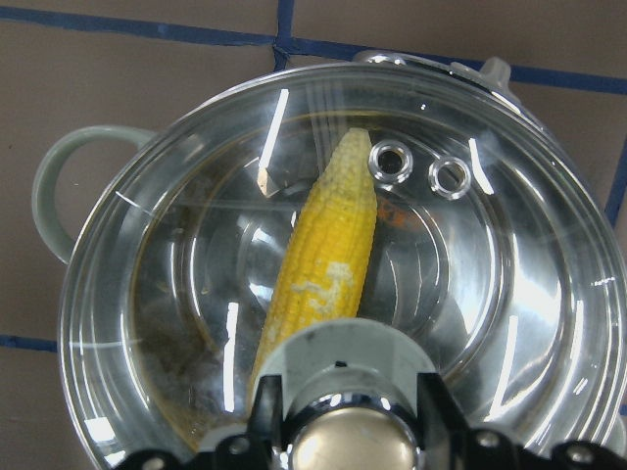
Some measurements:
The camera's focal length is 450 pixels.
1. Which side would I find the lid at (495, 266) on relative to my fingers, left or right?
right
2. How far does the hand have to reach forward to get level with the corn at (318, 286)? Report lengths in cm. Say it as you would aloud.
eight centimetres
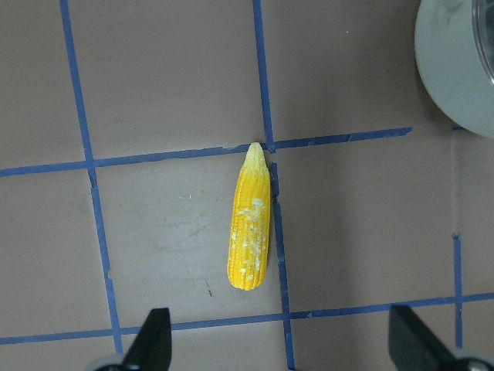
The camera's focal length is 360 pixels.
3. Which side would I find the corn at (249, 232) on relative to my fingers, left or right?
left
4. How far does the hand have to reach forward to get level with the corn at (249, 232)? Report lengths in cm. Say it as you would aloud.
twenty-eight centimetres
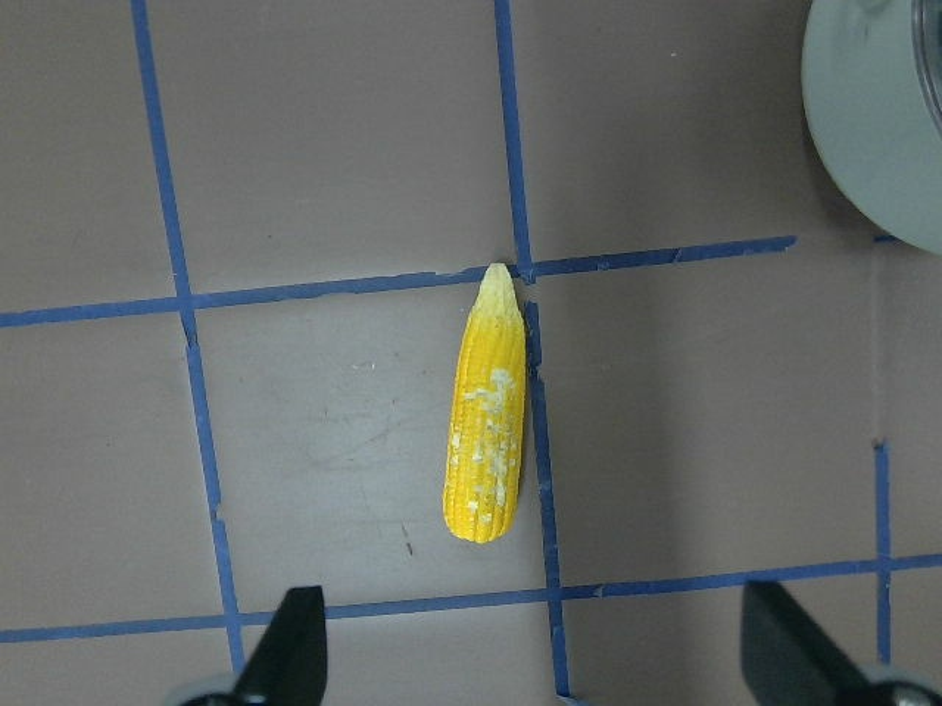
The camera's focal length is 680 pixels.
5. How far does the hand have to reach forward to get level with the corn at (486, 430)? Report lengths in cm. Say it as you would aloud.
twenty-eight centimetres
